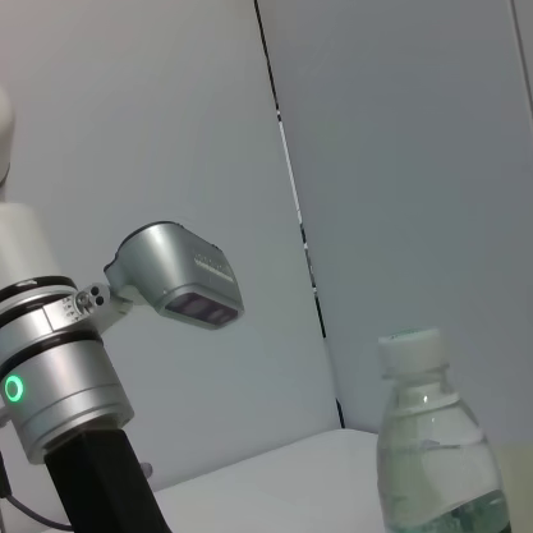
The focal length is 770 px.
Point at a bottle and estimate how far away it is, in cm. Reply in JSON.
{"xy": [445, 514], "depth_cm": 35.8}
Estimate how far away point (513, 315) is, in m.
0.672
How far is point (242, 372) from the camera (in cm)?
92.0
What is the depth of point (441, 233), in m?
0.732
